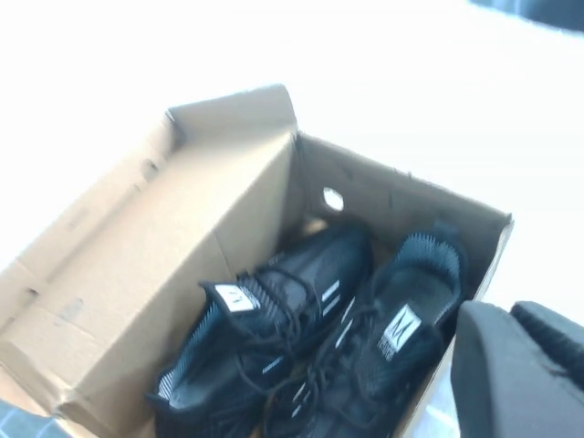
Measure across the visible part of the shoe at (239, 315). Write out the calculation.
True size ≈ 10.3 cm
Edges: (201, 286), (295, 359)
Size in the image = √((295 − 201)² + (359 − 286)²) = 119 px
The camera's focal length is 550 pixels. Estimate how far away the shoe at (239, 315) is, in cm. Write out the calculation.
Depth = focal length × true size ÷ size in the image = 550 × 10.3 ÷ 119 = 47.6 cm
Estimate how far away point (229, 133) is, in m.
0.584
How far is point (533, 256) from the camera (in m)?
0.567
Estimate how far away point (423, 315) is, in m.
0.435
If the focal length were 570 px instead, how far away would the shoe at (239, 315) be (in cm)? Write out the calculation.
Depth = focal length × true size ÷ size in the image = 570 × 10.3 ÷ 119 = 49.3 cm
